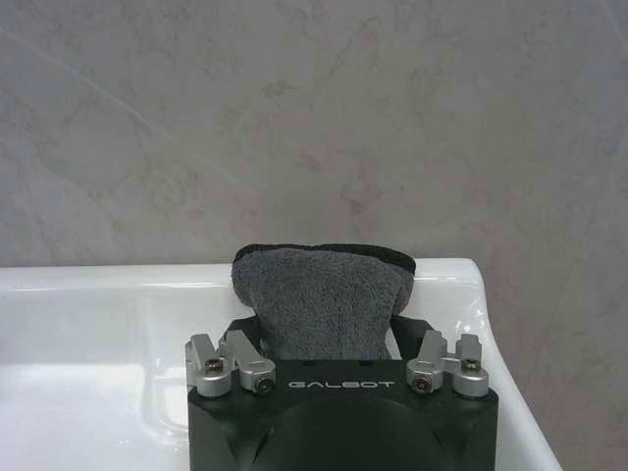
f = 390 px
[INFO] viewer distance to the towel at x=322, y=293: 0.185 meters
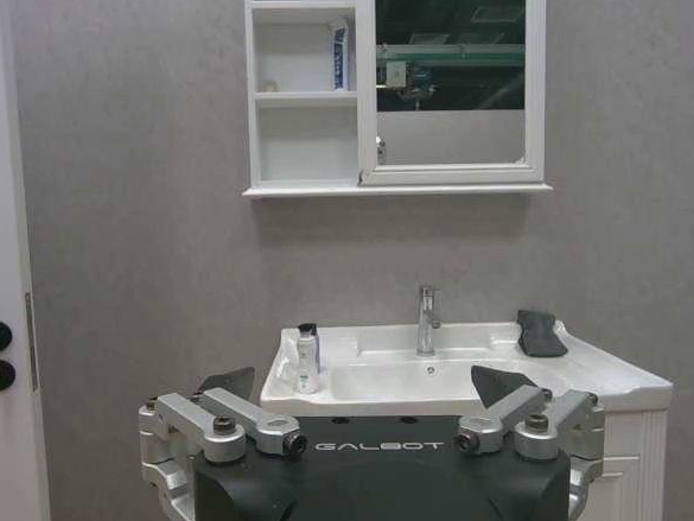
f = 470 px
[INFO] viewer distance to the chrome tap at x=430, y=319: 1.252 meters
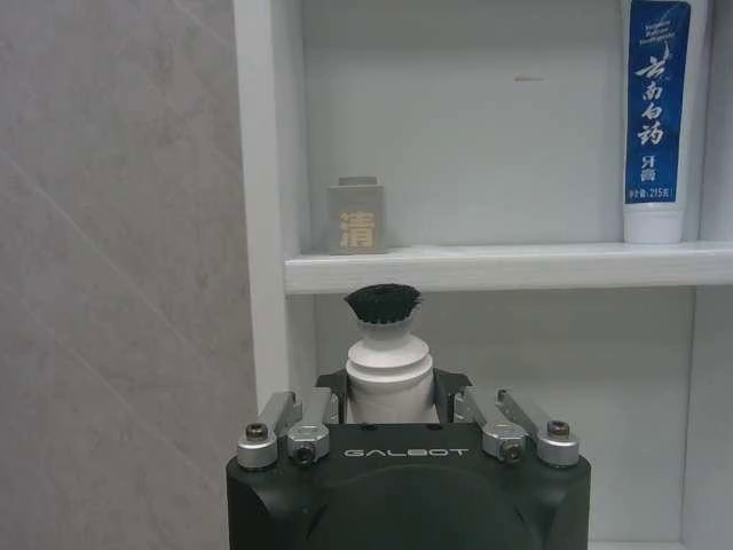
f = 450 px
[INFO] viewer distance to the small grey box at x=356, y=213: 0.262 meters
